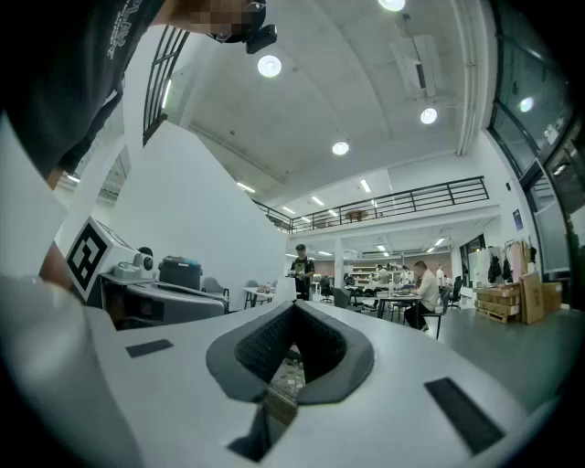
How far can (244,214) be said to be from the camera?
3.089 metres

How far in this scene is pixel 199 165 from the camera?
231.0 cm

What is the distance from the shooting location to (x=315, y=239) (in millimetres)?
5357

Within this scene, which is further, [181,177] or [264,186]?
[264,186]

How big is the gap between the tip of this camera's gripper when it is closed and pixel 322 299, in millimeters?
6693

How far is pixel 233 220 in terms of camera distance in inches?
111.68

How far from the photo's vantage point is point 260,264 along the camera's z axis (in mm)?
3265

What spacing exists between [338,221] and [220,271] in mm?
4820

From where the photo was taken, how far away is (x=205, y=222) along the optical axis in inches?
92.26

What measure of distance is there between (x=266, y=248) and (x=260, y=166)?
173.48 inches

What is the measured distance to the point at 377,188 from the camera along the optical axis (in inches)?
246.88

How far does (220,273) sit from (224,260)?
0.911ft

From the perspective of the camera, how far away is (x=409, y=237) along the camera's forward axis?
3999mm

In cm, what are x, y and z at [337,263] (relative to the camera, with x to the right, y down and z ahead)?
(148.0, 102.1, 451.9)

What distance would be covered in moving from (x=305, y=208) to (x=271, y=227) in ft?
18.453

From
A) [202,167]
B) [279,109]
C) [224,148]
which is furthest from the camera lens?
[224,148]

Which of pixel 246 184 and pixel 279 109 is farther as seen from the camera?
pixel 246 184

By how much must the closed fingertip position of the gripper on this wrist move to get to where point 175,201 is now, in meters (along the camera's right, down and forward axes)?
(-2.044, -0.611, 1.838)

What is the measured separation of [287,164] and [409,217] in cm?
523.7

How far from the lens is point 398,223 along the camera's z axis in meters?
3.521

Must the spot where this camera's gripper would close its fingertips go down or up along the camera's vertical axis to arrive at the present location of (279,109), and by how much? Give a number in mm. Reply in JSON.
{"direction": "up", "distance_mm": 4118}

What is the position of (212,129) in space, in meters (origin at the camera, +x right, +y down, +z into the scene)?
(-3.174, -4.067, 4.171)

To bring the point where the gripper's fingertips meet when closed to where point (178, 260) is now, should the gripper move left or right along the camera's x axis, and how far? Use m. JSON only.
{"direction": "left", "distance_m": 1.442}

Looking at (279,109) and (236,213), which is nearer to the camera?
(236,213)

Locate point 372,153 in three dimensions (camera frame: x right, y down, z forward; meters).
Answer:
(2.935, -3.020, 4.352)

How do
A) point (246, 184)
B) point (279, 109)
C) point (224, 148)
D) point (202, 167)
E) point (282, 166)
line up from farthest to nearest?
1. point (246, 184)
2. point (282, 166)
3. point (224, 148)
4. point (279, 109)
5. point (202, 167)

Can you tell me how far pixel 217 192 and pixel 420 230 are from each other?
551.3cm
